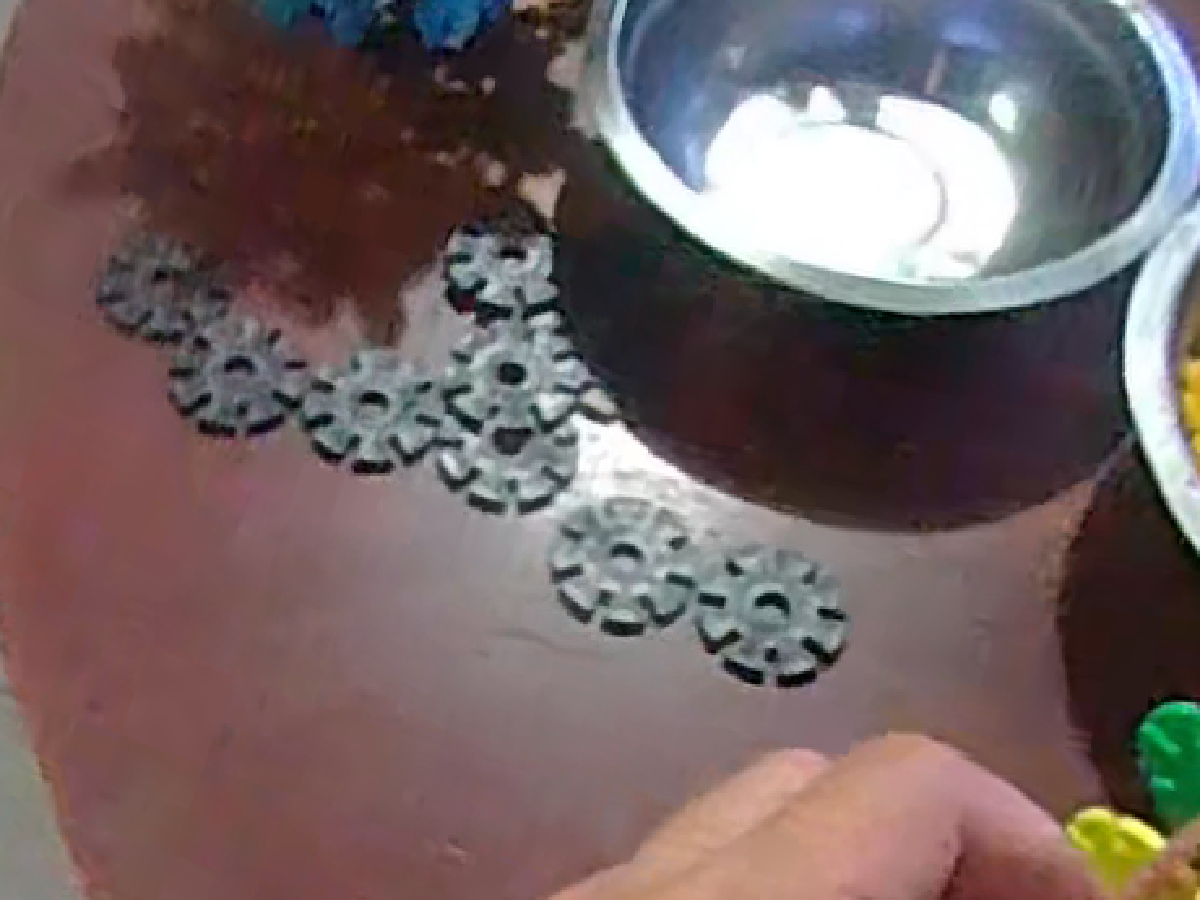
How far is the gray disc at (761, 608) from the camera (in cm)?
36.5
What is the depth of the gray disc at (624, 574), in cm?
36.9
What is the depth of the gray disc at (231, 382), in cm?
39.3
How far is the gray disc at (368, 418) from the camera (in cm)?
38.9
